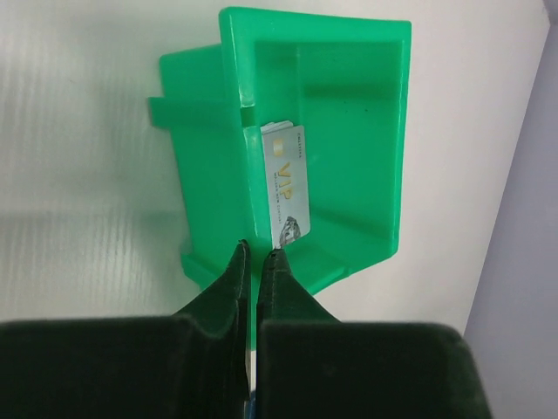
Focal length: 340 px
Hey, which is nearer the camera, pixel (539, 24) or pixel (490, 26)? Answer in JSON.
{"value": "pixel (490, 26)"}

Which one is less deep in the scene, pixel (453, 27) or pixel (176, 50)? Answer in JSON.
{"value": "pixel (176, 50)"}

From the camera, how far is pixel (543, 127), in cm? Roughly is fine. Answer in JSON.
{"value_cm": 68}

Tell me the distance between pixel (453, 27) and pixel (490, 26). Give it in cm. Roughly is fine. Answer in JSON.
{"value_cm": 11}

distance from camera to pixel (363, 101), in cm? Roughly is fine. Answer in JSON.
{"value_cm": 21}

